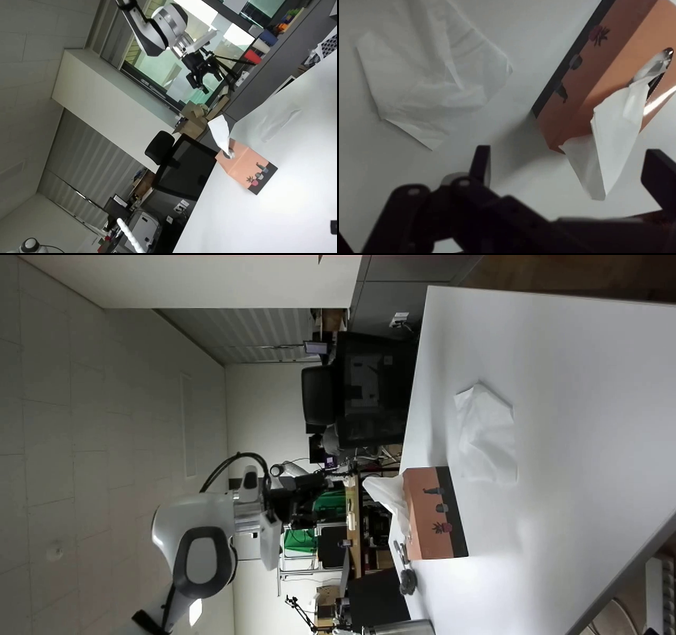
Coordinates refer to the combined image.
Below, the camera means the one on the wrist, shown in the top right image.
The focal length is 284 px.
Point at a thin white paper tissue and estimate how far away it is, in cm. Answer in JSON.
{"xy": [427, 84], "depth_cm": 45.3}
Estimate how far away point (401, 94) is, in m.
0.46
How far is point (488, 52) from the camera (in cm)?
44.3
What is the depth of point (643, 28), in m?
0.34
